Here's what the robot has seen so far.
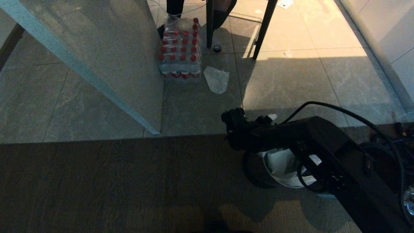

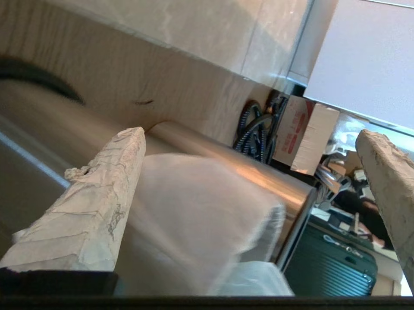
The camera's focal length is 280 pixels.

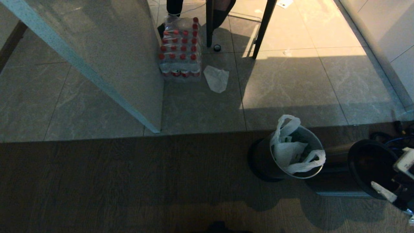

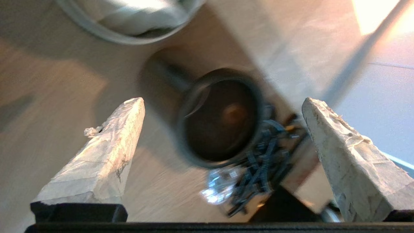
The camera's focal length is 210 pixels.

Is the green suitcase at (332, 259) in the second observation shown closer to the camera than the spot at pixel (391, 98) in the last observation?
no
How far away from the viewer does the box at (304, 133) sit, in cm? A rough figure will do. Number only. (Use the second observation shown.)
116
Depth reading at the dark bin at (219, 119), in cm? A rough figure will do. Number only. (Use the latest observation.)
44
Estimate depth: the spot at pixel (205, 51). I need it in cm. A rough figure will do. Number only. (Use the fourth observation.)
66
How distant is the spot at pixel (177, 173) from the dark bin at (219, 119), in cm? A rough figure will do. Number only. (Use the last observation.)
44
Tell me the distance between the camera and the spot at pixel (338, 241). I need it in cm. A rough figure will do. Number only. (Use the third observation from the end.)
143
